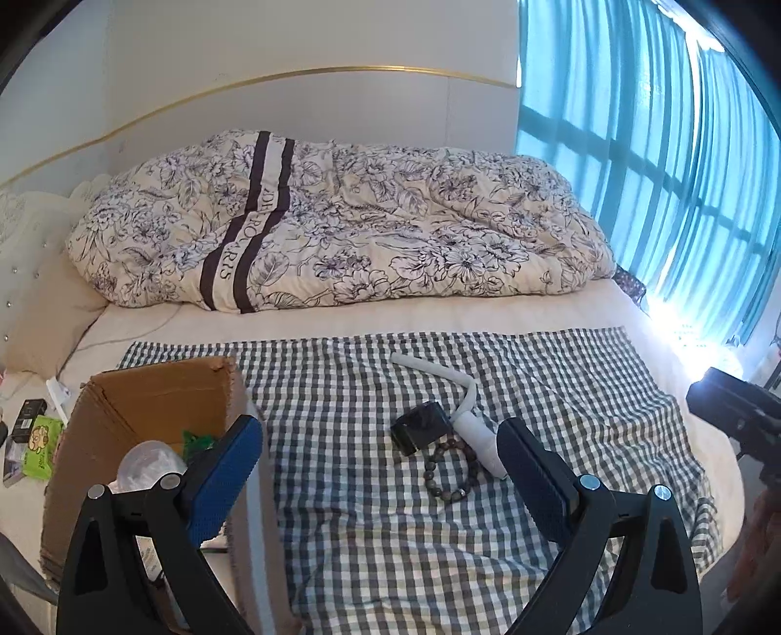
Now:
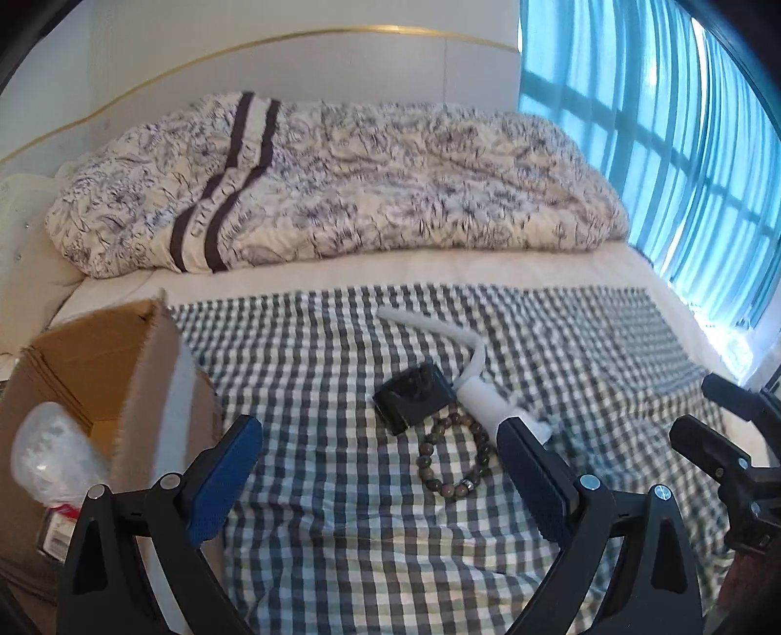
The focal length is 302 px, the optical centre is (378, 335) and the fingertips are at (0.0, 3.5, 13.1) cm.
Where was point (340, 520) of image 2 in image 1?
[368, 518]
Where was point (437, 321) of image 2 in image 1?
[439, 365]
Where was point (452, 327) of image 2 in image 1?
[451, 370]
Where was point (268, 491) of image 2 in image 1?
[313, 499]
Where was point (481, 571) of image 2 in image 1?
[471, 554]
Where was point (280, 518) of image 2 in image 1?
[321, 518]
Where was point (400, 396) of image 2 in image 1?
[410, 426]
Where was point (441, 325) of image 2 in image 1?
[442, 369]
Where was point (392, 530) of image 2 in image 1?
[406, 524]
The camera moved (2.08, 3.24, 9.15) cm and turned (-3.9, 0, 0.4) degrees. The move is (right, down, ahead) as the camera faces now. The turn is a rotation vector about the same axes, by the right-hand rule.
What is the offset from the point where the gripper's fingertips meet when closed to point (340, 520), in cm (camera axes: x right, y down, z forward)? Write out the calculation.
Match in image 1: (368, 518)
Lens distortion: too large to triangulate
Depth by eye ≈ 20.9 cm
Right of the camera ≈ -3.1 cm
Down from the camera ≈ 14.9 cm
Offset = (right, down, depth) - fingertips = (-3.1, 14.9, 20.9) - (0.0, 3.5, 13.1) = (-3.1, 11.4, 7.8) cm
Is that point where the fingertips would close? no
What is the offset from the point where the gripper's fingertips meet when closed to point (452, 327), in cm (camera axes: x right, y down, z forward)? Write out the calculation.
Match in image 1: (451, 370)
Lens distortion: too large to triangulate
Depth by eye ≈ 35.7 cm
Right of the camera ≈ 9.0 cm
Down from the camera ≈ -0.9 cm
Offset = (right, down, depth) - fingertips = (9.0, -0.9, 35.7) - (0.0, 3.5, 13.1) = (9.0, -4.4, 22.6) cm
Is that point where the fingertips would close? no
